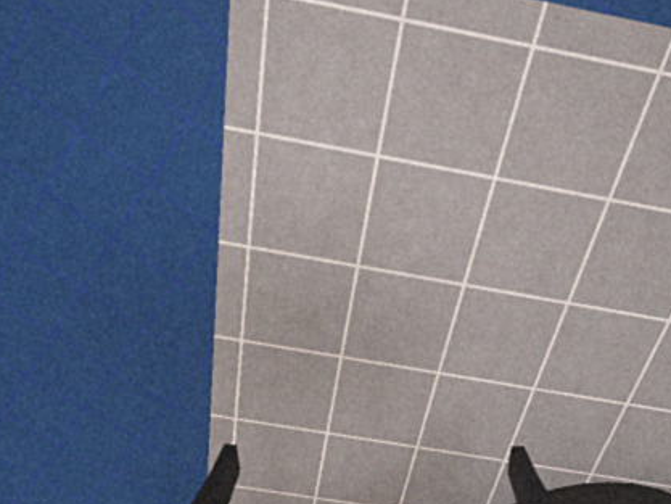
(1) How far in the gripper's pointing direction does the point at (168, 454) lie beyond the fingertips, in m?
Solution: Approx. 0.037 metres.
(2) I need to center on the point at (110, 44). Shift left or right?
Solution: That's left.
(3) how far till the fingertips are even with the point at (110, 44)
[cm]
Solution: The point at (110, 44) is 3.6 centimetres ahead.
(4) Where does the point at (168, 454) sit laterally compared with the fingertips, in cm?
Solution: That's 7.0 centimetres left.
